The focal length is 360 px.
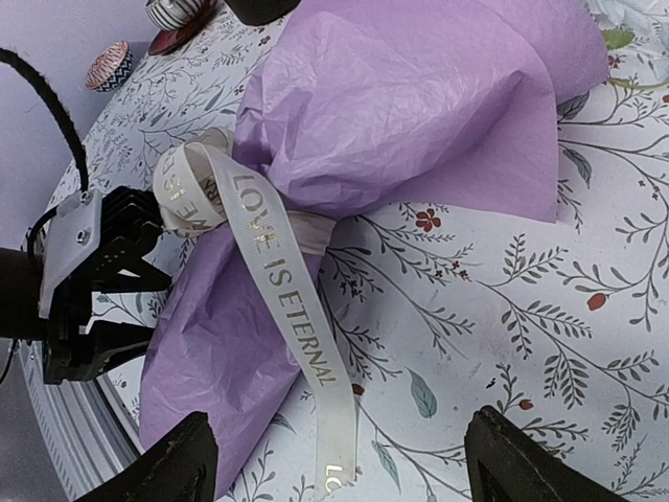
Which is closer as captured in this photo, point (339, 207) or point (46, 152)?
point (339, 207)

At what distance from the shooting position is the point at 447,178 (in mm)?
175

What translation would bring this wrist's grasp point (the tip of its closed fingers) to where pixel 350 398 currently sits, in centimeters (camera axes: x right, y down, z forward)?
(0.6, 2.7, 8.3)

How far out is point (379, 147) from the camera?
0.123 meters

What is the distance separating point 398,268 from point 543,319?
82 millimetres

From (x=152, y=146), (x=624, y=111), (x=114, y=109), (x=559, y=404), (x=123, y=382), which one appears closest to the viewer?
(x=559, y=404)

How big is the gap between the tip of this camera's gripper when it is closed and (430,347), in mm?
89

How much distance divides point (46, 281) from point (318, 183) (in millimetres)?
161

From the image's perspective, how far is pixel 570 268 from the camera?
0.151 meters

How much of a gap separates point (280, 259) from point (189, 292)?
0.180 feet

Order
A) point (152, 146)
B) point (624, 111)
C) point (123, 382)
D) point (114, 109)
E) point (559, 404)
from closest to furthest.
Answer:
point (559, 404) → point (624, 111) → point (123, 382) → point (152, 146) → point (114, 109)

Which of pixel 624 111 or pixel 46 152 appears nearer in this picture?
pixel 624 111

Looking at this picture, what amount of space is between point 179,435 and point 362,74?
0.426 feet

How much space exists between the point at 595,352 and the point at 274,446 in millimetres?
179

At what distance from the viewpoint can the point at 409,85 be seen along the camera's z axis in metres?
0.114

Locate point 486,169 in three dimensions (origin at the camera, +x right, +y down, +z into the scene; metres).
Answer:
(0.072, -0.038, 0.157)

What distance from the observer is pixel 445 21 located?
10.8 centimetres

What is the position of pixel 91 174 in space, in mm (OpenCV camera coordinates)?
(-374, -114, 447)

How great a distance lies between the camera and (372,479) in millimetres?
155

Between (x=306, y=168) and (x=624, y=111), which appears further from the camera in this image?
(x=624, y=111)

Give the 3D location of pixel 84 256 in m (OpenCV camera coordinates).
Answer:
(-0.123, 0.004, 0.144)

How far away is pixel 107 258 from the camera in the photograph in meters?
0.153

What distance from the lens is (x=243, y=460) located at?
0.176 meters

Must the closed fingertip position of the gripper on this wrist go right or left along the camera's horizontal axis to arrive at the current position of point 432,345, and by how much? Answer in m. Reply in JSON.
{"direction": "right", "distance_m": 0.046}

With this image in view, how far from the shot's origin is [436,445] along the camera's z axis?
15.0 cm

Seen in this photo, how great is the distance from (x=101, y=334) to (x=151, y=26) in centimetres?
72.1

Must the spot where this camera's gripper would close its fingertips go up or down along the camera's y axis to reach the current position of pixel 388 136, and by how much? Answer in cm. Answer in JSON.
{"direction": "up", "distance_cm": 9.2}
